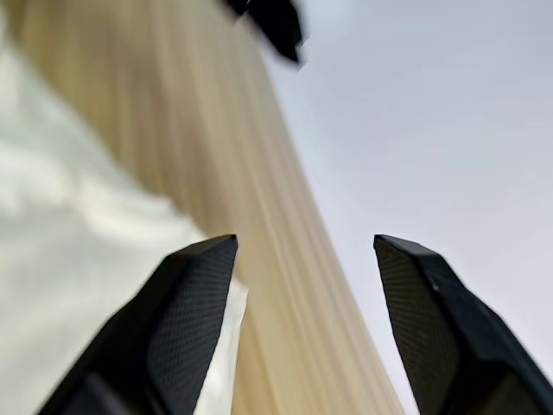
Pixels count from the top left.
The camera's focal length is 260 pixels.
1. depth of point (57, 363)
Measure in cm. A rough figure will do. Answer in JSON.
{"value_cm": 15}
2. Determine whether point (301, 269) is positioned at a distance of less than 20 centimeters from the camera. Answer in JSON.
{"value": false}
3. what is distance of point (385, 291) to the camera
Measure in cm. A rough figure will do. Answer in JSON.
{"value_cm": 9}
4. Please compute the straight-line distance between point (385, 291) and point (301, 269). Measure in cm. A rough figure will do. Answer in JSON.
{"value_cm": 39}
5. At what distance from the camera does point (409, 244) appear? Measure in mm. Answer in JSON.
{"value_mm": 81}
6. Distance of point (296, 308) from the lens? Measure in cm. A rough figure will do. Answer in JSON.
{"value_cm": 40}
